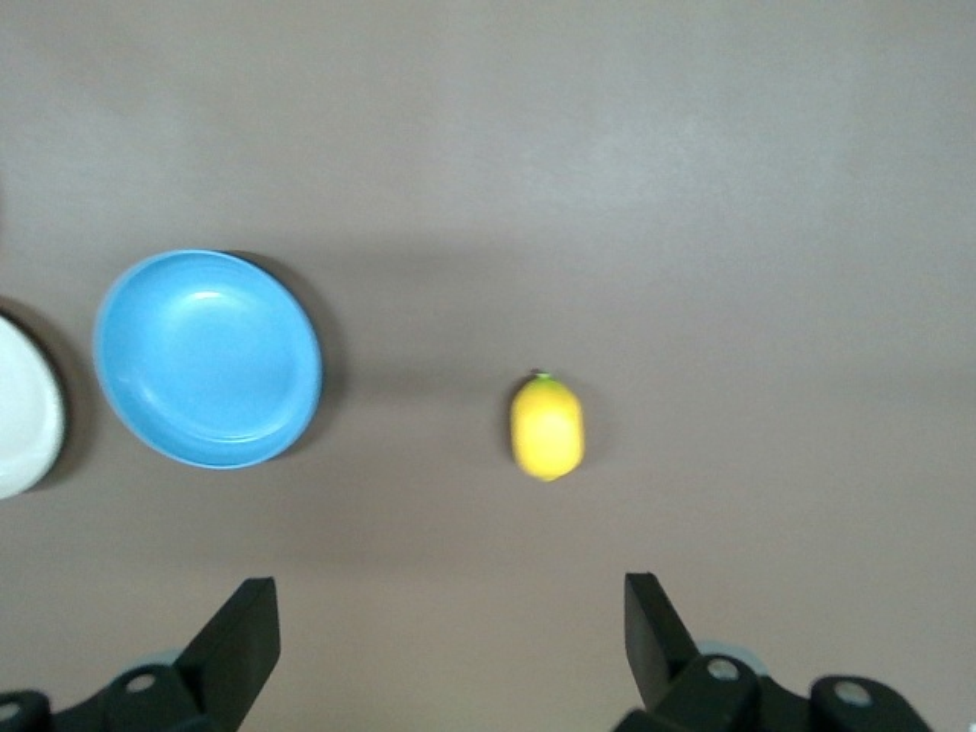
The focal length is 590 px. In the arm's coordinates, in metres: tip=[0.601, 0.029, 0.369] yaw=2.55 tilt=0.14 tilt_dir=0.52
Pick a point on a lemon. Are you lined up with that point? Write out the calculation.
Lemon: at (546, 412)
Going straight down, the gripper lands at: (502, 334)
Offset right in the picture ≈ 0.038 m
Offset up in the picture ≈ -0.054 m
Picture right, in the arm's axes = (cos(yaw), sin(yaw)) = (cos(2.55), sin(2.55)) = (-0.830, 0.558)
Picture up, in the arm's axes = (-sin(yaw), cos(yaw)) = (-0.558, -0.830)
Move = offset right * picture right + offset up * picture up = 0.038 * (-0.830, 0.558) + (-0.054) * (-0.558, -0.830) = (-0.001, 0.066) m
Goal = tip + move = (0.601, 0.029) + (-0.001, 0.066) = (0.600, 0.095) m
Distance to move = sqrt((-0.001)^2 + 0.066^2) = 0.066 m
Lined up (within 0.02 m)? 0.066 >= 0.02, so no
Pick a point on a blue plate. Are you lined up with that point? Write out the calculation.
Blue plate: at (208, 357)
Going straight down, the gripper lands at: (502, 334)
Offset right in the picture ≈ -0.264 m
Offset up in the picture ≈ -0.018 m
Picture right, in the arm's axes = (cos(yaw), sin(yaw)) = (cos(2.55), sin(2.55)) = (-0.830, 0.558)
Picture up, in the arm's axes = (-sin(yaw), cos(yaw)) = (-0.558, -0.830)
Move = offset right * picture right + offset up * picture up = -0.264 * (-0.830, 0.558) + (-0.018) * (-0.558, -0.830) = (0.229, -0.132) m
Goal = tip + move = (0.601, 0.029) + (0.229, -0.132) = (0.830, -0.103) m
Distance to move = sqrt(0.229^2 + (-0.132)^2) = 0.264 m
Lined up (within 0.02 m)? 0.264 >= 0.02, so no
